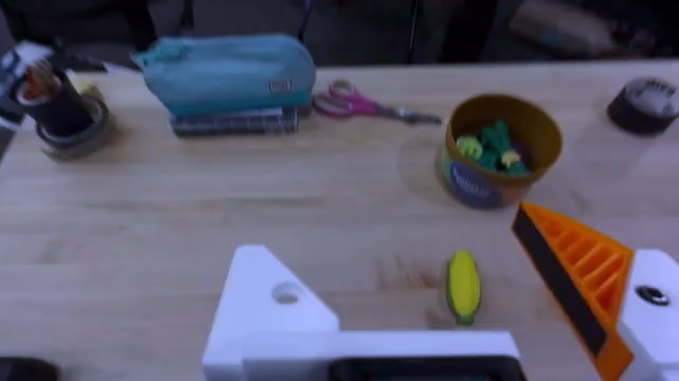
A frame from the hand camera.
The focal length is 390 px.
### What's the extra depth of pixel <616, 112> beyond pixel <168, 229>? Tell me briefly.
Approximately 0.096 m.

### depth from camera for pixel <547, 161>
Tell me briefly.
Approximately 0.504 m.

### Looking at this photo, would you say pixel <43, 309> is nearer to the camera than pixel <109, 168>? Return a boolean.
True

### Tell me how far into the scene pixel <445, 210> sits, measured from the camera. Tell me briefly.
About 0.546 m.

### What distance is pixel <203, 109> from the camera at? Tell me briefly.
Maybe 0.597 m.

